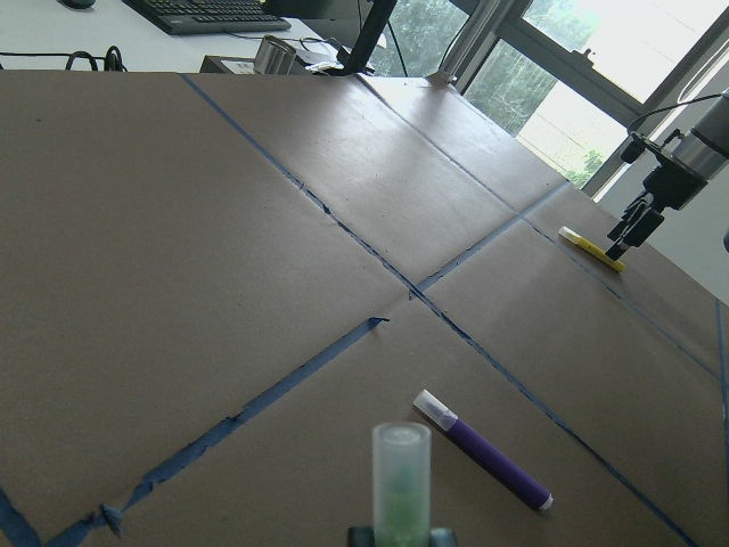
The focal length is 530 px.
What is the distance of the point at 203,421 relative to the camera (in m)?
0.335

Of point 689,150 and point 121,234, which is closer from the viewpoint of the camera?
point 121,234

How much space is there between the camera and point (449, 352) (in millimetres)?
513

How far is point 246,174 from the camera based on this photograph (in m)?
0.564

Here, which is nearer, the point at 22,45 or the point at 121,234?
the point at 121,234

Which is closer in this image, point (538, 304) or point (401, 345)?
point (401, 345)

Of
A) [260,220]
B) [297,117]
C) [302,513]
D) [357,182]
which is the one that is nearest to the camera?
[302,513]

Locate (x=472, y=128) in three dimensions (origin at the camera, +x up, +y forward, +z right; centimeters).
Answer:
(31.6, 113.0, 22.8)

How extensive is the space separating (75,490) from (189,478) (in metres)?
0.059

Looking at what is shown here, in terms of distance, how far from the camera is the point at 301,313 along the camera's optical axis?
451 millimetres

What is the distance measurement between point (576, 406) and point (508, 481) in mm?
177

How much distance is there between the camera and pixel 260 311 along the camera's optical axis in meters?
0.429

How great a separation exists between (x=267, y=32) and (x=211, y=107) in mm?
706

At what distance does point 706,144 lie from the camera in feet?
2.537

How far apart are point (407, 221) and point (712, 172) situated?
48.7cm

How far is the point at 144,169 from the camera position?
0.486 m

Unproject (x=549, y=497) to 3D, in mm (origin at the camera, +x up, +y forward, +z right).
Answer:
(-175, 419, 146)

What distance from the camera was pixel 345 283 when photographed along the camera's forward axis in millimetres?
512

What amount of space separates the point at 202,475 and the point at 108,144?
1.077 feet

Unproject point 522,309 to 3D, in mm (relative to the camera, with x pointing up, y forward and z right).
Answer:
(-40, 651, 193)

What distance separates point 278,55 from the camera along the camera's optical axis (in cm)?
85.1

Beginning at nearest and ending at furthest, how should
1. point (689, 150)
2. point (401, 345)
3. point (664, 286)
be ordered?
point (401, 345) → point (689, 150) → point (664, 286)

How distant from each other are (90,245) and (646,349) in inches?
27.98
